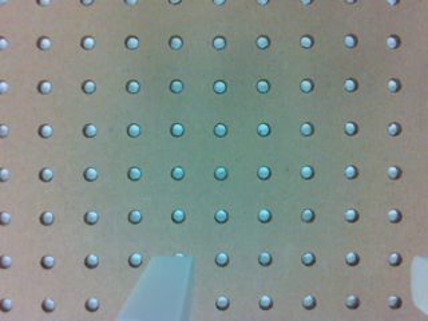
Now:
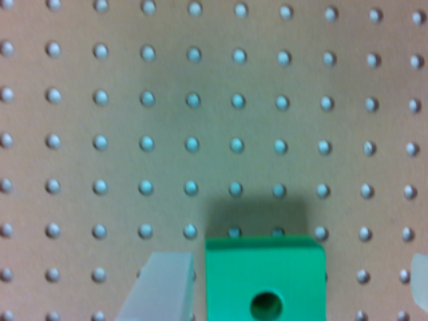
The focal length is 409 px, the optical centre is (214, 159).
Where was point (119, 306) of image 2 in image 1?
out of view
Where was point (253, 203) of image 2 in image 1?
on the gripper
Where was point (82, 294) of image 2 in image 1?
out of view
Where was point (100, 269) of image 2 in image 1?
out of view
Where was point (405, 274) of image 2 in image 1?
on the gripper
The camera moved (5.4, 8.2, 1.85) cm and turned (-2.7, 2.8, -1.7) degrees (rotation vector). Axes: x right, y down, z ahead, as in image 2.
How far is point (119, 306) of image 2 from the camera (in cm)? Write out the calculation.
Same point in image 1: out of view, so can't triangulate
Depth ≈ 23.2 cm
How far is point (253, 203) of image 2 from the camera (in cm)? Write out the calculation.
Same point in image 1: it moves with the camera, so can't triangulate
Depth ≈ 4.3 cm
